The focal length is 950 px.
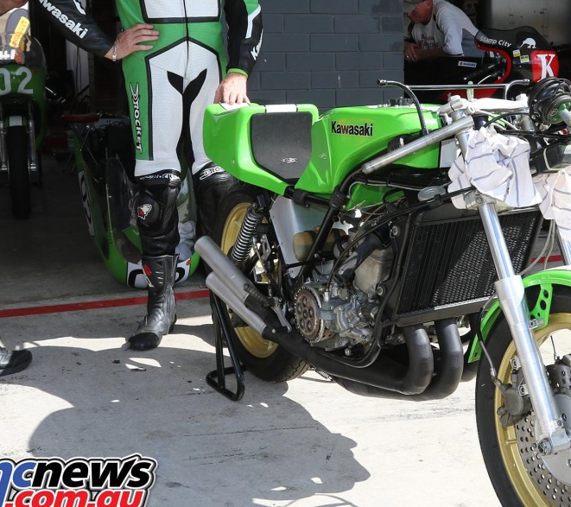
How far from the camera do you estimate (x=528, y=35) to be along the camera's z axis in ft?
25.5

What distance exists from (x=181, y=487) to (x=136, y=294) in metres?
2.19

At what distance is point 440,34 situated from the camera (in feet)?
24.9

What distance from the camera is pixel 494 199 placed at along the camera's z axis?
6.91 ft

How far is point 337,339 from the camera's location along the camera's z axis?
2.68 metres

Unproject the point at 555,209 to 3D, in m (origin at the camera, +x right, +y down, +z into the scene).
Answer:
(0.63, -0.10, 2.19)

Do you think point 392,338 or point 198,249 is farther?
point 198,249

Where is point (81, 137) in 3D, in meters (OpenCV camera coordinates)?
(-1.16, -0.66, 5.41)

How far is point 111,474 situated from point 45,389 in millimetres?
796

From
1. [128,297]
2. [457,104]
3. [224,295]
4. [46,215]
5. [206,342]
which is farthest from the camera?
[46,215]

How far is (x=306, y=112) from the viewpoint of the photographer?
3162mm

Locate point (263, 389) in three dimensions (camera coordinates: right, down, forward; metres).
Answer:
(-0.08, 0.49, 3.43)

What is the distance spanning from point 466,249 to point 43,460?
1.40 metres

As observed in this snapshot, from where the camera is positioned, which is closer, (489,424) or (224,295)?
(489,424)

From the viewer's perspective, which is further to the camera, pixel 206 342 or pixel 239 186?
pixel 206 342

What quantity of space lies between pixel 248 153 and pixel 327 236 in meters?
0.49

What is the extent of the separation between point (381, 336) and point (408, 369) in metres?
0.12

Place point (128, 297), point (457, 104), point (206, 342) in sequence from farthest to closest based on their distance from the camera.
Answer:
point (128, 297) > point (206, 342) > point (457, 104)

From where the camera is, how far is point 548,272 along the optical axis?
2117 mm

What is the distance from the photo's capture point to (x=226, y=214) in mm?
3476

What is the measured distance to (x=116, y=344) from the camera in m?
4.01

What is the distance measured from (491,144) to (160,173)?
2107 millimetres

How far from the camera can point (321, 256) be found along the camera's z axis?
2.83m
